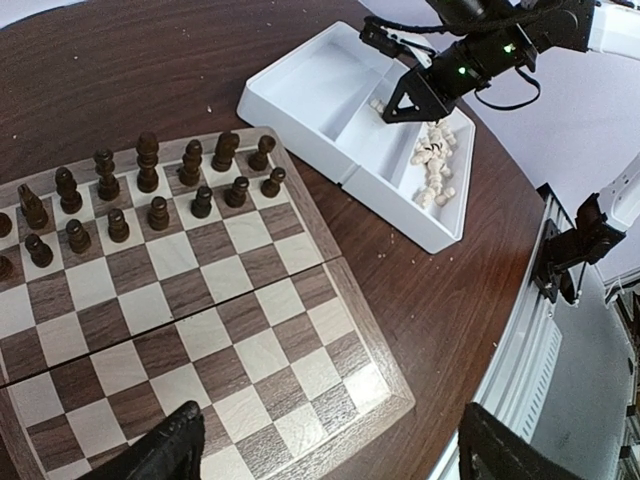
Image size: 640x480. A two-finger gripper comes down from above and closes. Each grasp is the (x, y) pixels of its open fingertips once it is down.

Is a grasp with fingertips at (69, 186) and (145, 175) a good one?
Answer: No

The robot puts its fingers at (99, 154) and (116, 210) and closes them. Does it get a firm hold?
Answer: Yes

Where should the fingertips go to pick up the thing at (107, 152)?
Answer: [[88, 178], [126, 185]]

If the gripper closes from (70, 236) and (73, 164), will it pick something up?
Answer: Yes

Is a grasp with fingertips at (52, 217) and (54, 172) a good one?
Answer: No

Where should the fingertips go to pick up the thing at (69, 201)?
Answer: [[65, 229], [76, 170]]

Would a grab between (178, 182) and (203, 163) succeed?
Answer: Yes

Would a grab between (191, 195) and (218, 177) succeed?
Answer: No

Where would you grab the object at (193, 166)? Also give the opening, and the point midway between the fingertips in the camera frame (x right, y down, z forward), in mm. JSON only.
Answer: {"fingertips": [[173, 168], [206, 175]], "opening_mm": 26, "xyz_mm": [-105, -59, 235]}

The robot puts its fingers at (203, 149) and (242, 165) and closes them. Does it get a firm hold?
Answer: Yes

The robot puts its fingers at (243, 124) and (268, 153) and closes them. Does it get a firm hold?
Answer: No

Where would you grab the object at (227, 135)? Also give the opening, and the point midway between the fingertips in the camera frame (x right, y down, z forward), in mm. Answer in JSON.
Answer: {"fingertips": [[210, 140], [236, 178]], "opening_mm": 43, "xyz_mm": [-86, -73, 255]}

